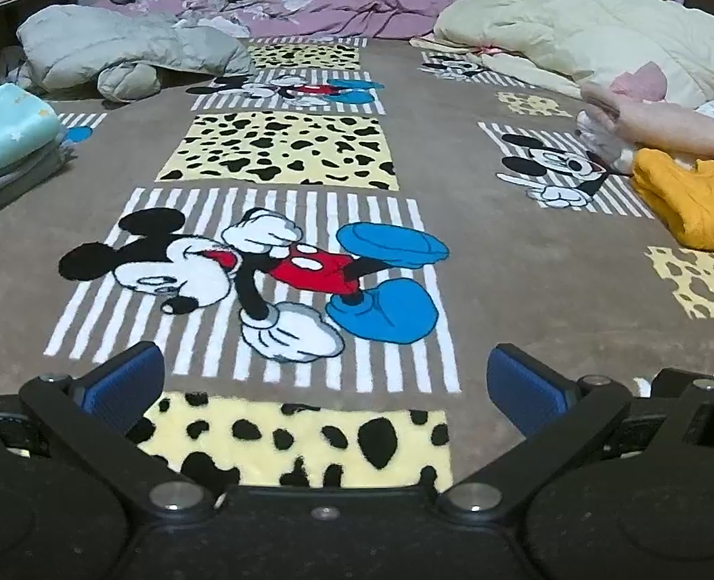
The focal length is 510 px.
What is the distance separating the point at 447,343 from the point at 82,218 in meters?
0.425

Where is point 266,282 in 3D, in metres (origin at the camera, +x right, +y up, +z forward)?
(-0.082, 0.006, 0.455)

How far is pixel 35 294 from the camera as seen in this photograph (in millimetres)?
406

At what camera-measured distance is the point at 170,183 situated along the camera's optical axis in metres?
0.592

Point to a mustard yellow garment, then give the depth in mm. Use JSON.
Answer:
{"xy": [700, 202], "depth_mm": 544}

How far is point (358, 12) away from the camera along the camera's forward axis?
4.515 feet

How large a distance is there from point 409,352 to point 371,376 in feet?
0.135

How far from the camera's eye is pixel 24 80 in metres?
0.914

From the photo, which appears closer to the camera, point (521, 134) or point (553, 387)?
point (553, 387)

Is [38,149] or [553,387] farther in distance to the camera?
[38,149]

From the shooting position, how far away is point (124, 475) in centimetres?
6.4

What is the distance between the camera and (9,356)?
345 mm

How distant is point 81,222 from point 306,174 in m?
0.287

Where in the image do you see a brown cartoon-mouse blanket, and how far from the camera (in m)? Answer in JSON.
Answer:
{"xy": [494, 215], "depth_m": 0.582}

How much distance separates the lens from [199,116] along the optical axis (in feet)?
2.609

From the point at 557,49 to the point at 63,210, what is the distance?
1.085m

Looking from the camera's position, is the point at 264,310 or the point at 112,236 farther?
the point at 112,236

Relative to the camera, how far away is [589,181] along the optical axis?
2.225ft

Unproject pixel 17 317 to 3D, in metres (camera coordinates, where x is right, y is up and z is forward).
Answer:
(-0.303, -0.033, 0.380)
